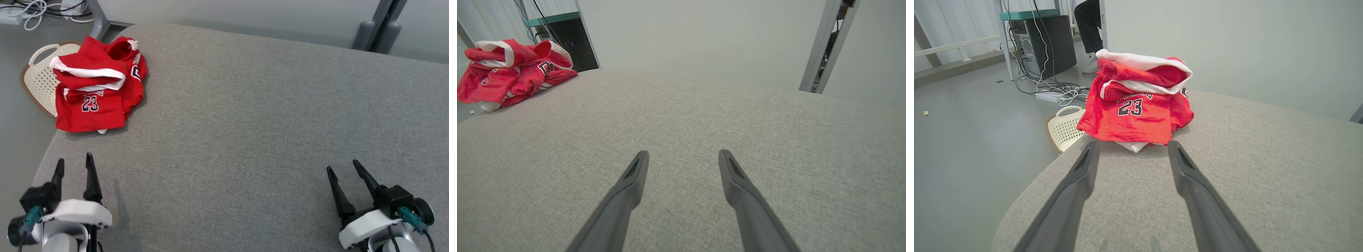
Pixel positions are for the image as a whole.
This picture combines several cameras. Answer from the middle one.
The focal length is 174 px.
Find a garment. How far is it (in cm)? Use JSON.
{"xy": [513, 68], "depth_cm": 33.7}
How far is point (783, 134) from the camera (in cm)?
18.7
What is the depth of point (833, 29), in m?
0.427
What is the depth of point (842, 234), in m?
0.107
